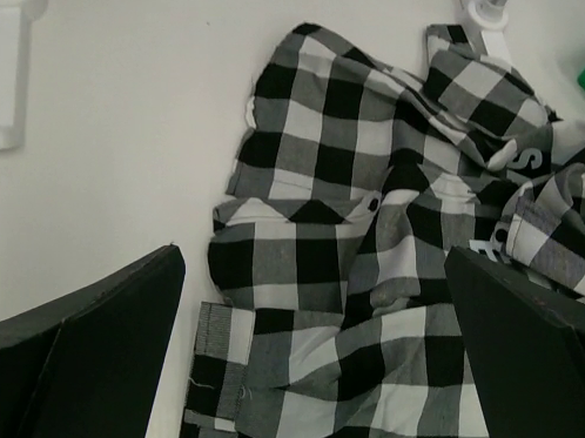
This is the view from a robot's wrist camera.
Quick one: depth of the spot at pixel (323, 402)?

34.2 cm.

78 cm — is the spot at pixel (506, 203) closer than that to the camera? Write 1 for yes and 0 for no.

1

What is the distance between the spot at pixel (404, 234) and the spot at pixel (38, 256), measured point to point?

30.0 cm.

So how far away from us is the spot at pixel (559, 346) in this picture?

8.0 cm.

please estimate depth for the spot at pixel (404, 234)

37.9 cm.

How far away does the spot at pixel (38, 256) sit from the point where this was shot?

38.3 cm.

Say the depth of the spot at pixel (472, 410).

35.5 cm.

What distance separates the spot at pixel (361, 270) from the camera?

38.0 cm.

